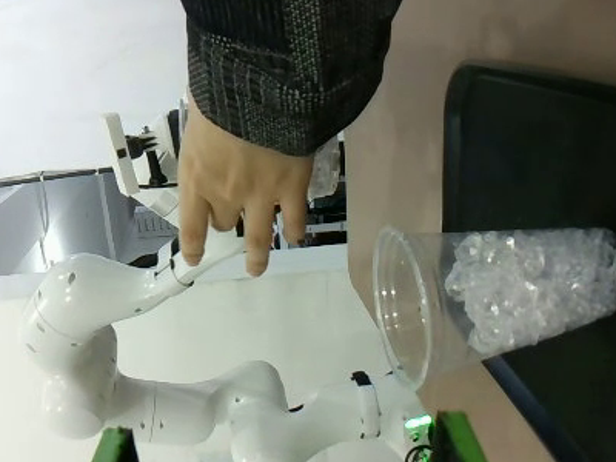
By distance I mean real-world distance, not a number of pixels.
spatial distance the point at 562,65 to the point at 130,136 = 36.6 cm
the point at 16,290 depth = 188.5 cm
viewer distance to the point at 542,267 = 28.5 cm
